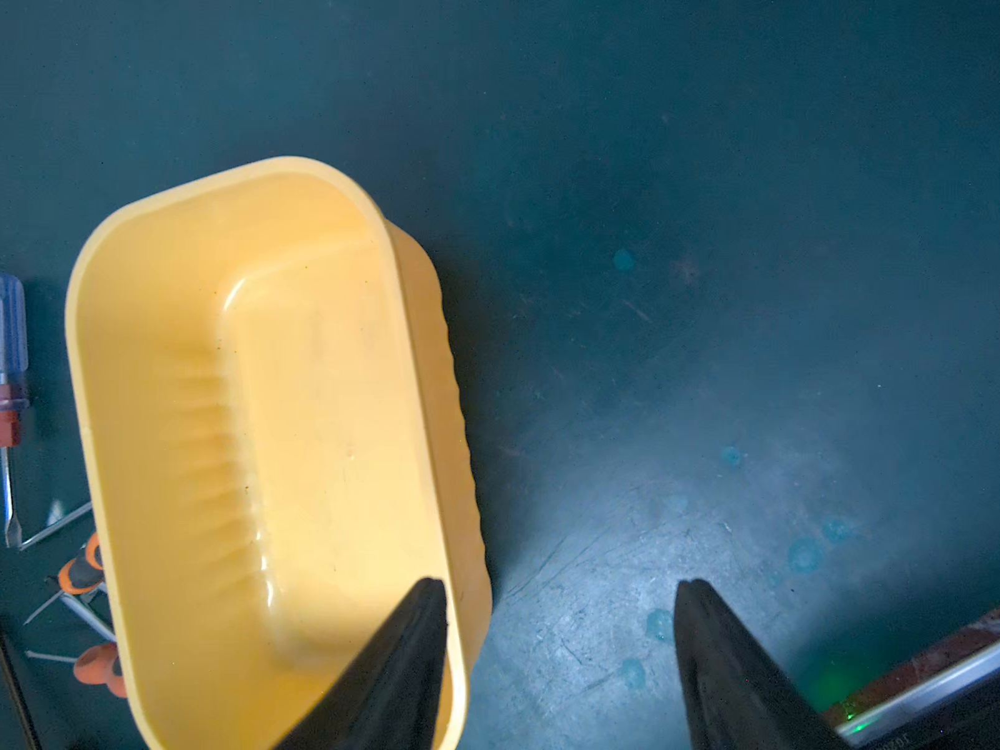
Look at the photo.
Looking at the gripper, is the yellow box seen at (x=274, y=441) off to its left or its right?
Left.
What distance along the pointing axis separates the jaws from the yellow box?
14.2 cm.
